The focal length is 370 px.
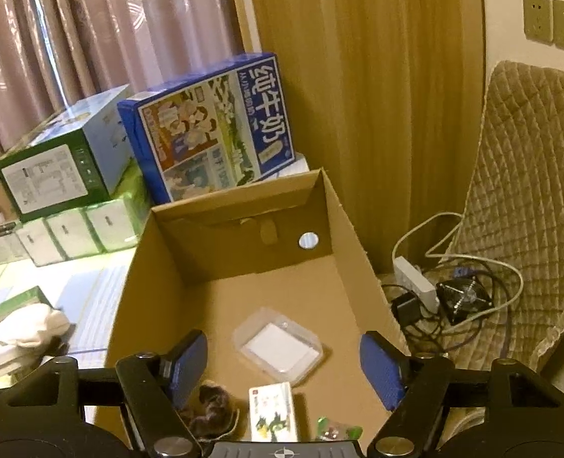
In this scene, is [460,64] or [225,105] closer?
[225,105]

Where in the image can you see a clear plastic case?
[277,347]

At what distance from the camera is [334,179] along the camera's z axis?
0.842 meters

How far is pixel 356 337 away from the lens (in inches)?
15.32

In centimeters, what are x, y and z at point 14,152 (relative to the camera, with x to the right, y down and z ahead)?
(-43.4, -13.1, 49.7)

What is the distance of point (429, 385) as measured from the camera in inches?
3.03

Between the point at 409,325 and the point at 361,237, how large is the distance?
0.261 meters

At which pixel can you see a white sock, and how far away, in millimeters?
(32, 327), 412 millimeters

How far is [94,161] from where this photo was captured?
522mm

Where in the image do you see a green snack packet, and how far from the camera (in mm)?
(338, 431), 298 mm

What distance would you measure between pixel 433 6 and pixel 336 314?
0.656 metres

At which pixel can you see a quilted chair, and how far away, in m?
(551, 222), 0.536 m

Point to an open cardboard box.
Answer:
[344,224]

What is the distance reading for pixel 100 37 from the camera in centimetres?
126.2

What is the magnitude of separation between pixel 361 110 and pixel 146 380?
76.5 cm

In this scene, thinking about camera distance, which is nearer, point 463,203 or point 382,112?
point 382,112

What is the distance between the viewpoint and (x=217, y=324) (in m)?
0.439

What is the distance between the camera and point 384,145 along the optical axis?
0.811 m

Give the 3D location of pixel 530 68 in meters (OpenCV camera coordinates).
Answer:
(0.450, -0.300, 0.537)

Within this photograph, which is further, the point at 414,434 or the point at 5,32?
the point at 5,32

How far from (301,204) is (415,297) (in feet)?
1.436

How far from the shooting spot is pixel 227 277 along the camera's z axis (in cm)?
50.1

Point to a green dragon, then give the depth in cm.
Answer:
[273,413], 30.4 cm
